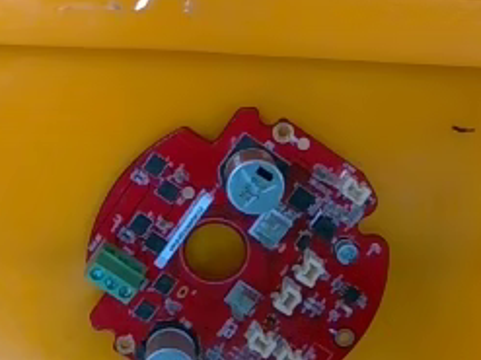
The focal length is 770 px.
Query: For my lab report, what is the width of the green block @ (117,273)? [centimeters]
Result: About 1.6 cm
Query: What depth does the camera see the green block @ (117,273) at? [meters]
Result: About 0.224 m
